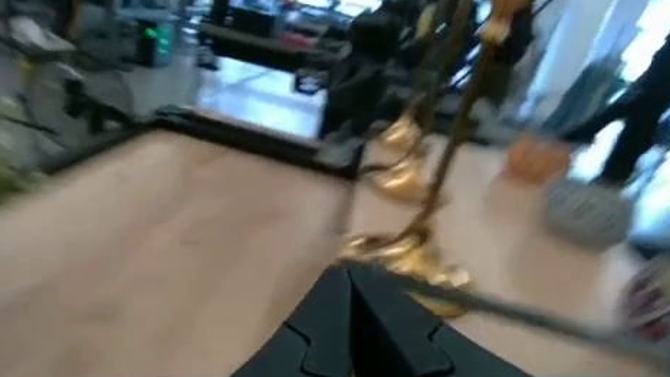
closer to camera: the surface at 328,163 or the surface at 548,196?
surface at 548,196
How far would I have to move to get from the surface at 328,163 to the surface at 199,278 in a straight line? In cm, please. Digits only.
39.4
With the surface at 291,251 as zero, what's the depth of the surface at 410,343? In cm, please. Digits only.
-45.0
